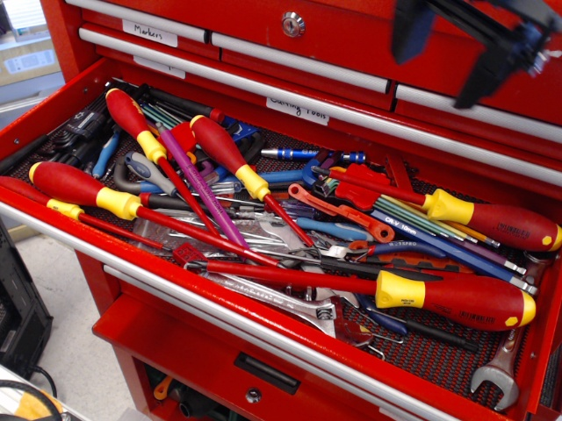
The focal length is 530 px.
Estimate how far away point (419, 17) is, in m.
0.31
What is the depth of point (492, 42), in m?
0.27
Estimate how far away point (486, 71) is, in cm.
28.3
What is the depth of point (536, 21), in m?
0.26
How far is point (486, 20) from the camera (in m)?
0.29
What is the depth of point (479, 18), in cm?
28.7
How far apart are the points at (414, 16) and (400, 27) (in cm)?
1.0
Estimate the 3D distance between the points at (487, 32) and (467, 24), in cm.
1.3
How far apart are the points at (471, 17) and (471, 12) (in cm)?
0.5
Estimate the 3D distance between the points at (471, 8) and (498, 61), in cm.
3.9
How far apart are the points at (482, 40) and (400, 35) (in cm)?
5.0
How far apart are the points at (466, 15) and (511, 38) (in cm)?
3.0
